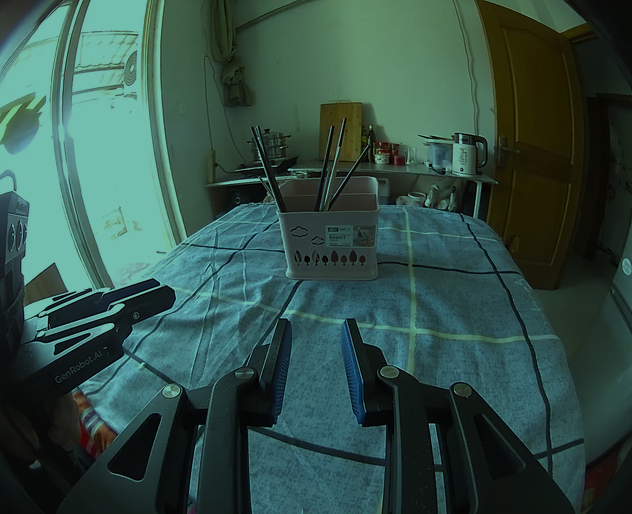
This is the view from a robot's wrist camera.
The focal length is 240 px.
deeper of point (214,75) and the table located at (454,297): Point (214,75).
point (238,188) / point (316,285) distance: 1510 mm.
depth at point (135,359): 240 mm.
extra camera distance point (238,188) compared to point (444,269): 1279 mm.
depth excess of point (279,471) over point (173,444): 97 mm.
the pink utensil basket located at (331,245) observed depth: 353 mm.
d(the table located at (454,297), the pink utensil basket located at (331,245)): 194 mm.
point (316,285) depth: 364 mm.
